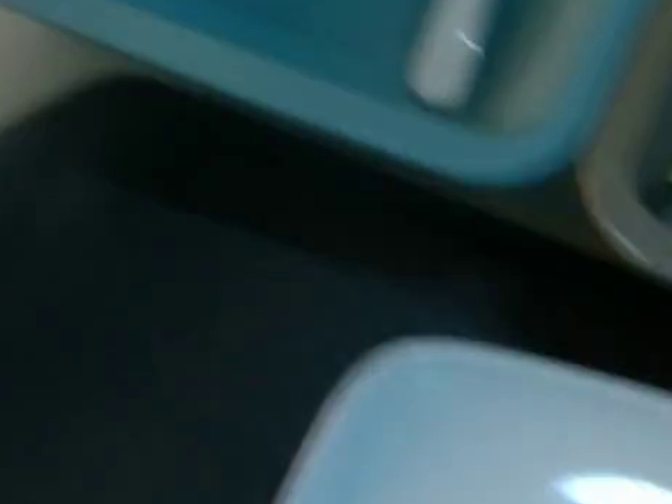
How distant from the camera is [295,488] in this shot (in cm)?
42.1

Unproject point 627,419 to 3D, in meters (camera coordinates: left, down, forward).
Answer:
(-0.097, 0.056, 0.429)

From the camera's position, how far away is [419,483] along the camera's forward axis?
42.8 cm

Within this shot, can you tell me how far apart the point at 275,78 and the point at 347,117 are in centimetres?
2.4

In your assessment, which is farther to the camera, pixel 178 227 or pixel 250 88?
pixel 178 227

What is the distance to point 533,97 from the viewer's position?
1.294ft

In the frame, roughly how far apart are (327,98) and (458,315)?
0.102m

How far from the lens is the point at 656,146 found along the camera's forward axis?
0.462m

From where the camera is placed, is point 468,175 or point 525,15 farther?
point 525,15

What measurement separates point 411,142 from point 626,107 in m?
0.064

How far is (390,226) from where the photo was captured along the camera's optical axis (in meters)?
0.454

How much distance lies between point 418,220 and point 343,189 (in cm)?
2.8

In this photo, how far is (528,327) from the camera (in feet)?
1.452

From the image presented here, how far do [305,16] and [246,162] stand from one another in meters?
0.061

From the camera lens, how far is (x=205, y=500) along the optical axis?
428 millimetres

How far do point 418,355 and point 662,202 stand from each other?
106 mm

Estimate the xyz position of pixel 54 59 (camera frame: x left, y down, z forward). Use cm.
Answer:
(9.9, -6.8, 47.3)

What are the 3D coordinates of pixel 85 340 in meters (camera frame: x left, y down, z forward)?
(0.084, 0.030, 0.443)

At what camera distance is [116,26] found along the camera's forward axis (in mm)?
386

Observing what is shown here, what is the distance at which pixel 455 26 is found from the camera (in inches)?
18.68

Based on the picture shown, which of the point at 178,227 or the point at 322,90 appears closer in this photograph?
the point at 322,90
